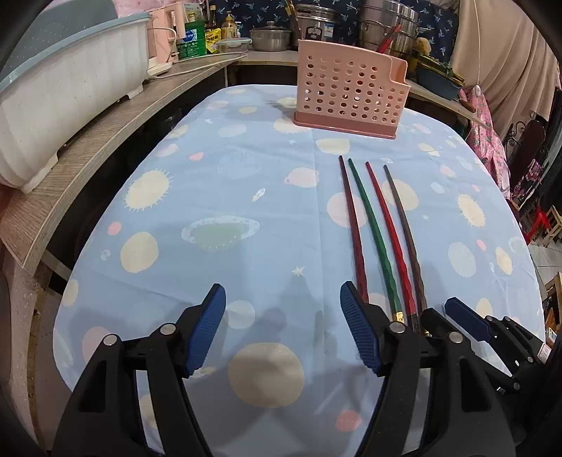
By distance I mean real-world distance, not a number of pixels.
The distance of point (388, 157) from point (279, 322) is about 27.1 centimetres.
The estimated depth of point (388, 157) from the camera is 28.2 centimetres.
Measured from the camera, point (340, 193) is 23.2 centimetres away.
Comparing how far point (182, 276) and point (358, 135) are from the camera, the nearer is point (182, 276).
